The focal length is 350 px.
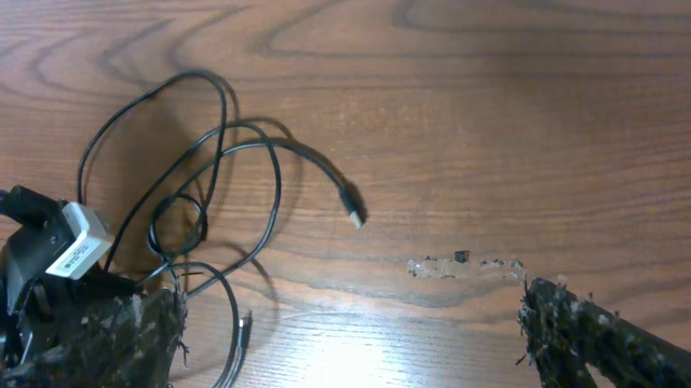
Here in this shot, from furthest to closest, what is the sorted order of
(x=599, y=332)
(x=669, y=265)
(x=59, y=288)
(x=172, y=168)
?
(x=172, y=168) > (x=59, y=288) > (x=669, y=265) > (x=599, y=332)

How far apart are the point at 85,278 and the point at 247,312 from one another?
136 millimetres

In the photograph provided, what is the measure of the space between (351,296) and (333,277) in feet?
0.07

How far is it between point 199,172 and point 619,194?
1.152 feet

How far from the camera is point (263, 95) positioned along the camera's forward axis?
1.088 ft

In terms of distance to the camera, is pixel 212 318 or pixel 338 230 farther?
pixel 212 318

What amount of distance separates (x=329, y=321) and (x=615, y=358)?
25.7cm

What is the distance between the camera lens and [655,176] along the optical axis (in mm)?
240

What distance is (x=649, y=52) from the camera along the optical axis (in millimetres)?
247

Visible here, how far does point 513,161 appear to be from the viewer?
26.7 cm

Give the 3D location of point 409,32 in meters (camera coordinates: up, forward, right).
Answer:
(0.136, 0.297, 0.058)

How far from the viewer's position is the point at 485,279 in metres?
0.27

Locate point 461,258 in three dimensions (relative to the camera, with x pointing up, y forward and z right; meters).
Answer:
(-0.051, 0.271, 0.093)

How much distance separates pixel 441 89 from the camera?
286mm

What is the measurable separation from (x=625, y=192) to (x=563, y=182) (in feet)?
0.13

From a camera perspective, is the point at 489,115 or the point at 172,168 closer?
the point at 489,115

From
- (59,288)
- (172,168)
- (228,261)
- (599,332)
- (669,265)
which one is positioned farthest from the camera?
(172,168)

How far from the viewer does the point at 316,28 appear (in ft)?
1.06

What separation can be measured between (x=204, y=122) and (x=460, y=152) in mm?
244

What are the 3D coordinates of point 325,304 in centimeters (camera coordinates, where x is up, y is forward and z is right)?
(-9.6, 29.9, -1.4)

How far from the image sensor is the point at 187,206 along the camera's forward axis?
13.60 inches

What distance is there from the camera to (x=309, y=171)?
12.31 inches
